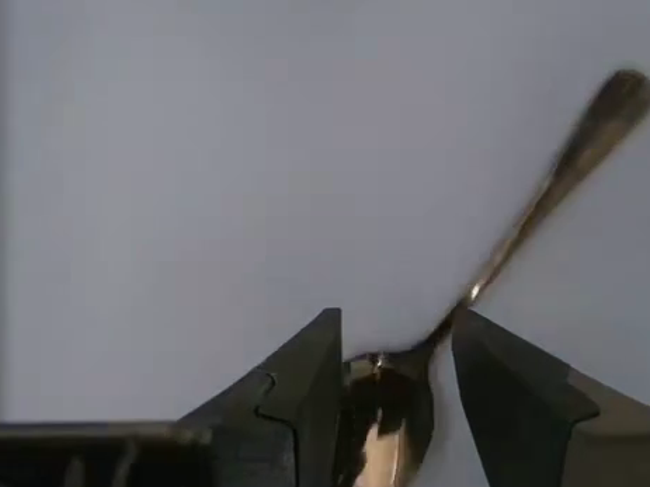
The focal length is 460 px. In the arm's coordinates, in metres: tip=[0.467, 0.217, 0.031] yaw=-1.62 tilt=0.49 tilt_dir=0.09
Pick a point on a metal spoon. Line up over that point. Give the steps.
Metal spoon: at (388, 396)
Going straight down, the gripper lands at: (400, 325)
Gap right in the picture: about -0.004 m
Gap up in the picture: about -0.021 m
Picture right, in the arm's axes = (cos(yaw), sin(yaw)) = (cos(-1.62), sin(-1.62)) = (-0.049, -0.999)
Picture up, in the arm's axes = (-sin(yaw), cos(yaw)) = (0.999, -0.049)
Move = gap right * picture right + gap up * picture up = -0.004 * (-0.049, -0.999) + (-0.021) * (0.999, -0.049) = (-0.021, 0.005) m
Goal = tip + move = (0.467, 0.217) + (-0.021, 0.005) = (0.446, 0.222) m
Length of the move = sqrt((-0.021)^2 + 0.005^2) = 0.022 m
Lined up already (within 0.02 m)? 0.022 >= 0.02, so no
